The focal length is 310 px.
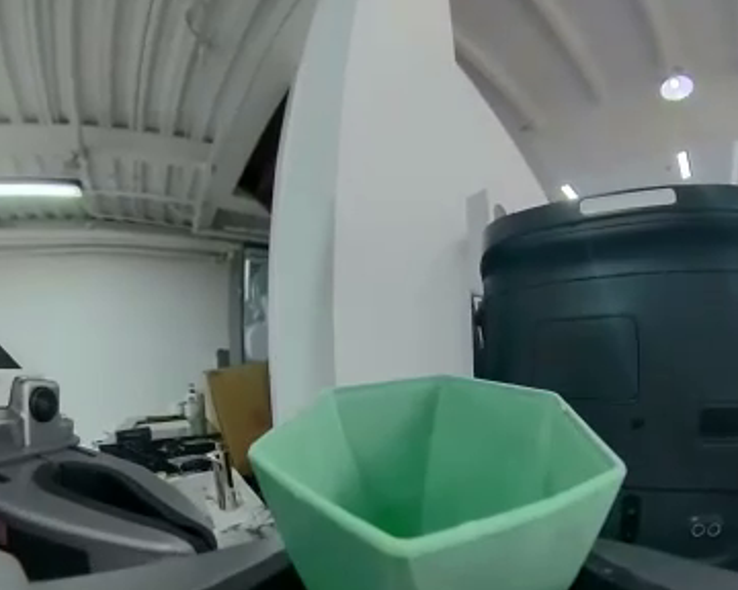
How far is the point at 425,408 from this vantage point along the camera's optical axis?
8.6 centimetres

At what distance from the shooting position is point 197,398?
171.1 centimetres

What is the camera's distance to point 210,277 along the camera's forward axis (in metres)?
3.596

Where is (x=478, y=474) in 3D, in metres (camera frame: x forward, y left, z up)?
(0.075, -0.030, -0.051)

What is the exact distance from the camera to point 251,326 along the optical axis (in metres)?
2.064

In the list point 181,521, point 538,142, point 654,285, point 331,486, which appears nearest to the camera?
point 331,486

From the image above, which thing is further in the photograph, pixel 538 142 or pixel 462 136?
pixel 538 142

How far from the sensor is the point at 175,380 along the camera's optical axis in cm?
318.0

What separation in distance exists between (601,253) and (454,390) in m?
0.440

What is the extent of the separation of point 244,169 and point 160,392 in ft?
7.811

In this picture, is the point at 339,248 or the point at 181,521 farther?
the point at 339,248

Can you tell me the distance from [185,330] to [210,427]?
7.557 ft

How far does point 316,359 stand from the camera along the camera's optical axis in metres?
0.355

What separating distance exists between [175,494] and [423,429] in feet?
0.415

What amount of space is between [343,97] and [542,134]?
201.99 inches

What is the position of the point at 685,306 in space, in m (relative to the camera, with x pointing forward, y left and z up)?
(0.288, -0.416, 0.013)

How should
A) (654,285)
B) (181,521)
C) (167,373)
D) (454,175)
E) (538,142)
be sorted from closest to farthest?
(181,521) < (654,285) < (454,175) < (167,373) < (538,142)

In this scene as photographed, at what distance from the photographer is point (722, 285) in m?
0.260

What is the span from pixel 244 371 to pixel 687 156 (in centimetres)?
638.0

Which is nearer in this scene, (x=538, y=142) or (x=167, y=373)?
(x=167, y=373)

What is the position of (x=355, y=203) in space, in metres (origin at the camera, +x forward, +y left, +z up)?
(0.377, 0.017, 0.107)

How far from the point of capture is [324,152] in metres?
0.404

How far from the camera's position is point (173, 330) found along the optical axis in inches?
129.44
